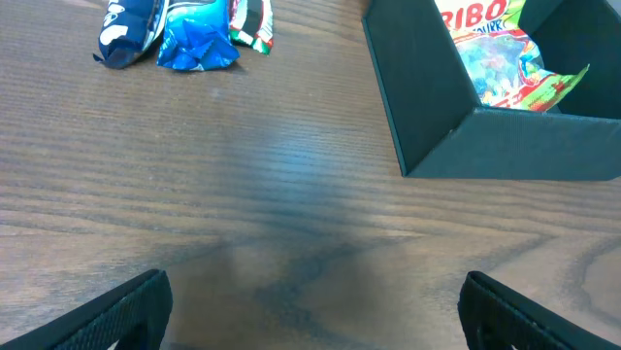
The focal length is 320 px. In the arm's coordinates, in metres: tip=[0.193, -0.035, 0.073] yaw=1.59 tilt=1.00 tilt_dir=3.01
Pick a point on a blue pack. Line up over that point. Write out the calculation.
Blue pack: pixel (132, 27)
Where the gripper would land: (273, 317)
Gap right in the image ≈ -0.108 m
Gap up in the image ≈ 0.166 m
Image right, in the arm's axes = (cos(yaw), sin(yaw)) = (cos(1.59), sin(1.59)) = (-0.019, 1.000)
Image up, in the arm's axes = (-sin(yaw), cos(yaw)) = (-1.000, -0.019)
Move = gap right · image right + gap up · image up = -0.108 · (-0.019, 1.000) + 0.166 · (-1.000, -0.019) = (-0.164, -0.111) m
Goal = tip + move = (0.193, -0.035) + (-0.164, -0.111) = (0.029, -0.146) m
Distance to move = √((-0.164)² + (-0.111)²) = 0.198 m
Lined up to begin with (within 0.02 m)? 0.198 ≥ 0.02, so no
